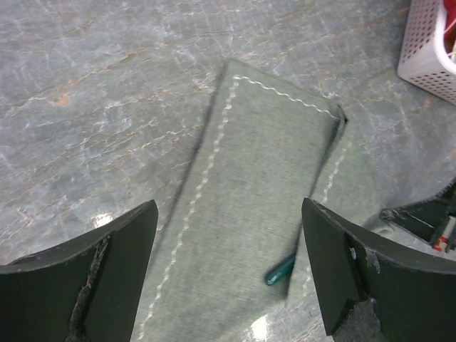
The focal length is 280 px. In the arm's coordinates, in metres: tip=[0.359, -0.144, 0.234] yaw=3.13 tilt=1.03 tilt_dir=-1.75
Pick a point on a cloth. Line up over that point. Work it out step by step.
Cloth: at (279, 146)
Where the gripper would land: (186, 207)
Gap right in the image ≈ 0.132 m
Gap up in the image ≈ 0.087 m
Image right, in the arm's axes = (cos(yaw), sin(yaw)) = (cos(3.13), sin(3.13)) = (-1.000, 0.012)
Image up, in the arm's axes = (-sin(yaw), cos(yaw)) = (-0.012, -1.000)
Move = gap right * image right + gap up * image up = 0.132 * (-1.000, 0.012) + 0.087 * (-0.012, -1.000) = (-0.133, -0.085) m
Goal = tip + move = (0.359, -0.144) + (-0.133, -0.085) = (0.226, -0.229) m
Distance to move = sqrt((-0.133)^2 + (-0.085)^2) = 0.158 m
Lined up already (within 0.02 m)? 0.158 >= 0.02, so no
